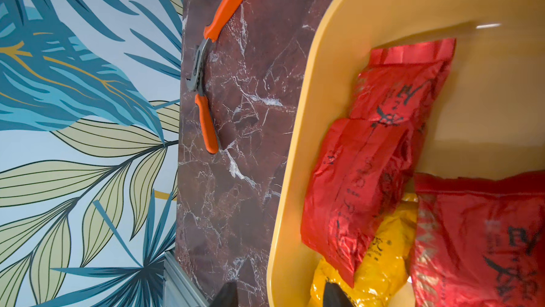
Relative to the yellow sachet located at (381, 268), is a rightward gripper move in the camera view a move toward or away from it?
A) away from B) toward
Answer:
B)
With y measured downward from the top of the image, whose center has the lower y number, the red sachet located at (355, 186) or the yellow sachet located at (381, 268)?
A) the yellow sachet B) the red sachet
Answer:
B)
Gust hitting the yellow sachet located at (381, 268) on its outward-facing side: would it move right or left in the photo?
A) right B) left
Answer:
B)
